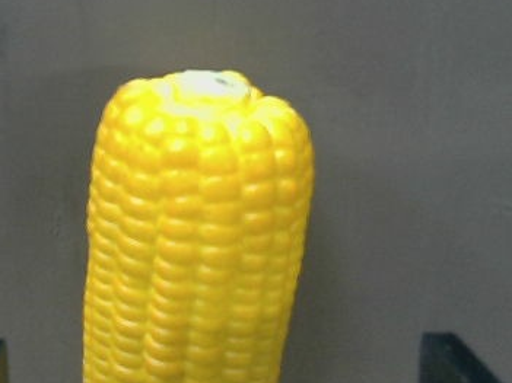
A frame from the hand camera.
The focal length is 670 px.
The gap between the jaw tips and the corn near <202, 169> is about 5.6 cm.
